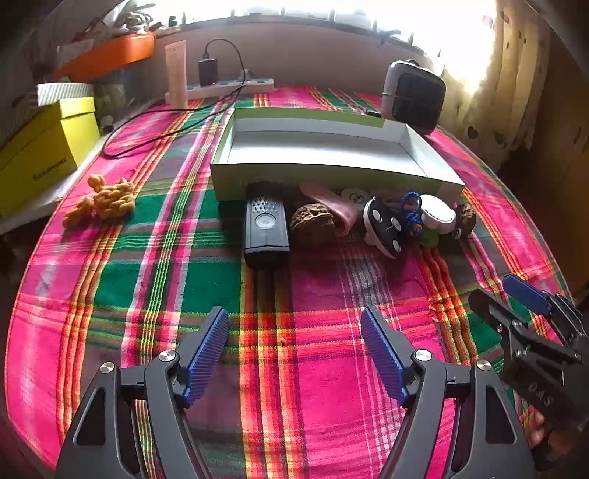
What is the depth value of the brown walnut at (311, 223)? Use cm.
Approx. 14.3 centimetres.
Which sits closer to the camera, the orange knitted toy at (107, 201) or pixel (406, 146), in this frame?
The orange knitted toy at (107, 201).
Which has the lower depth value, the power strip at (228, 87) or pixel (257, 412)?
Pixel (257, 412).
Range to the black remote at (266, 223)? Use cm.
Approx. 13.8 centimetres.
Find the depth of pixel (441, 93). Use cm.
Approx. 26.8 centimetres.
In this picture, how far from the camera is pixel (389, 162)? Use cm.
Approx. 24.5 centimetres.
